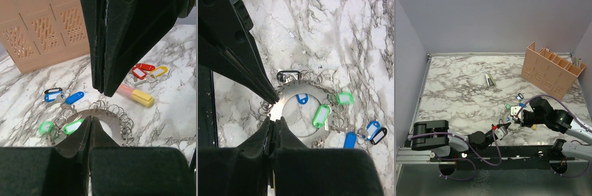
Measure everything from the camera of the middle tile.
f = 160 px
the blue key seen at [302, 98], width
0.9in.
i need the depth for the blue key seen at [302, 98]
12.5in.
